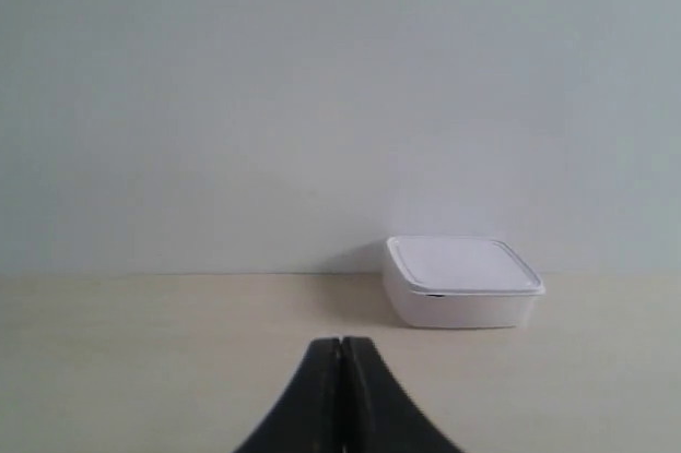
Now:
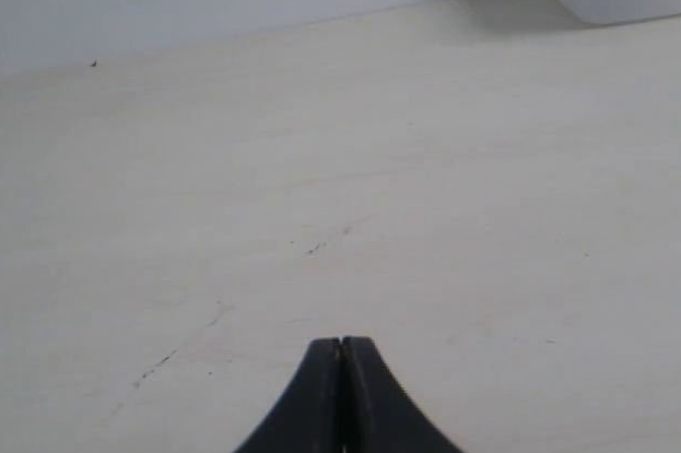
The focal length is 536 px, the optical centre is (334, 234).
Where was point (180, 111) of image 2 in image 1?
[53, 355]
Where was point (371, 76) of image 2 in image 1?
[234, 343]
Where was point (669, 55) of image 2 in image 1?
[455, 363]
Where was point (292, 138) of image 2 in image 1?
[155, 402]
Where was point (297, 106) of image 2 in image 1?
[165, 365]
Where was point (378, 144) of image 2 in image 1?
[230, 420]
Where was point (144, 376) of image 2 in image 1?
out of view
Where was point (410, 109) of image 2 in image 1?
[261, 384]
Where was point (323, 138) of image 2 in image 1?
[183, 405]
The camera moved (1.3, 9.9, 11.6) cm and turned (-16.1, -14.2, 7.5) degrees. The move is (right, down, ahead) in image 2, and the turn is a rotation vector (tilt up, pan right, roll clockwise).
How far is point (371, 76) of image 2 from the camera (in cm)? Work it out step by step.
In image 1: (234, 343)
Lens distortion: small
With the camera's turn undone = (234, 343) rotated by (16.1, 14.2, -7.5) degrees = (374, 193)
Disparity in y = 193 - 76 = 117 px
Pixels from centre = 193 - 234 = -41 px
Depth = (focal length × move down - pixels from centre × move ahead) / disparity = (536 × 9.9 - (-41) × 11.6) / 117 = (5306.4 - (-475.6)) / 117 = 5782 / 117 = 49.4 cm
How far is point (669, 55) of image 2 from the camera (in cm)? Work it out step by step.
In image 1: (455, 363)
Lens distortion: small
With the camera's turn undone = (455, 363) rotated by (16.1, 14.2, -7.5) degrees = (609, 187)
Disparity in y = 187 - 55 = 132 px
Pixels from centre = 187 - 234 = -47 px
Depth = (focal length × move down - pixels from centre × move ahead) / disparity = (536 × 9.9 - (-47) × 11.6) / 132 = (5306.4 - (-545.2)) / 132 = 5851.6 / 132 = 44.3 cm
